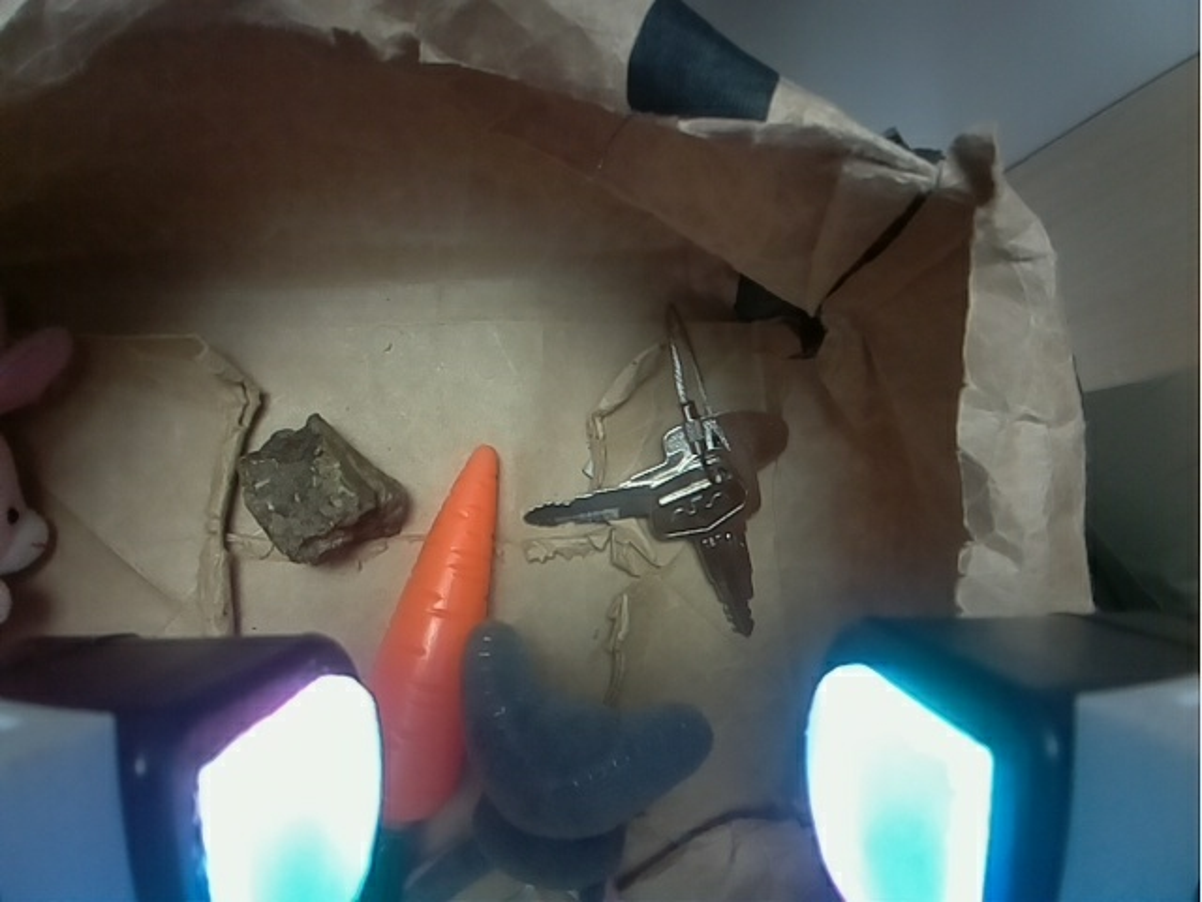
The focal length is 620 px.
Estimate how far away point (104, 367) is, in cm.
15.4
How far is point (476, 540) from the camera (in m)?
0.163
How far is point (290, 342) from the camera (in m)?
0.168
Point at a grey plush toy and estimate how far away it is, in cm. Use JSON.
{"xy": [581, 741], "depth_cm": 13.5}
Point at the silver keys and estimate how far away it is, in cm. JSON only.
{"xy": [680, 493], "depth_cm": 18.6}
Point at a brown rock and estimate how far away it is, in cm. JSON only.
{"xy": [316, 489], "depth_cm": 14.6}
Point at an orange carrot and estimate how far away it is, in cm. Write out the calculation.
Location: (444, 619)
Edge pixels: (399, 823), (456, 478)
Size in pixels = √((456 − 399)² + (823 − 478)²) = 350 px
Physical size ≈ 8.7 cm
Depth = focal length × physical size ÷ size in pixels = 620 × 8.7 ÷ 350 = 15.4 cm
